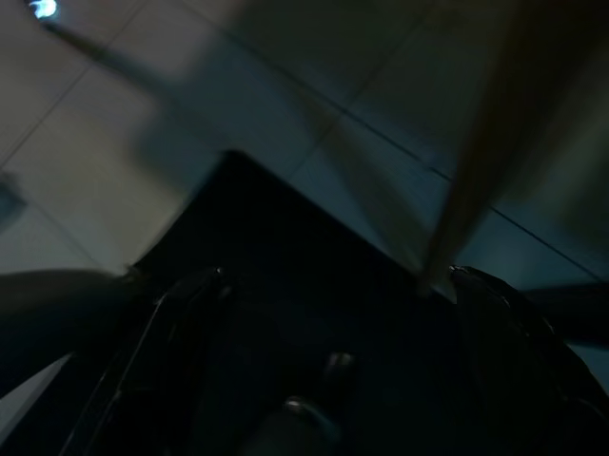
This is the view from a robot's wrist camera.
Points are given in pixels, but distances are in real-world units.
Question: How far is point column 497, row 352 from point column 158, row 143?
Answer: 881 millimeters

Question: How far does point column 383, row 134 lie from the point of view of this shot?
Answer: 771 millimeters

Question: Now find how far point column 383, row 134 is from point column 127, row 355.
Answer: 755 millimeters

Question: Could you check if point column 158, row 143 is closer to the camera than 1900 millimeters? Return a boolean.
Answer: true

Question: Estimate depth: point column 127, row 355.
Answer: 69 millimeters

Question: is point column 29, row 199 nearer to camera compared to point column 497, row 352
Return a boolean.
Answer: false

